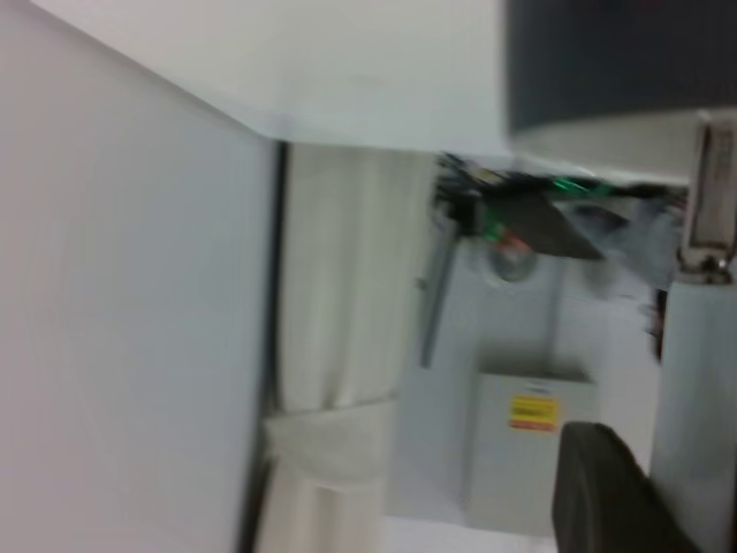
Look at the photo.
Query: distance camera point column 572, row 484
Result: Looks like 11.4 centimetres.
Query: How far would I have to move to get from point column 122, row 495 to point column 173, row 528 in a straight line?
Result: Just about 12.3 centimetres.
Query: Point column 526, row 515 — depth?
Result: The camera is 377.1 centimetres from point column 526, row 515.
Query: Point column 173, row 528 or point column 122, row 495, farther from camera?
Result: That's point column 173, row 528.
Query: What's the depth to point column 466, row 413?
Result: Close to 376.0 centimetres.
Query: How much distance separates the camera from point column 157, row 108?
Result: It's roughly 47.7 centimetres from the lens.
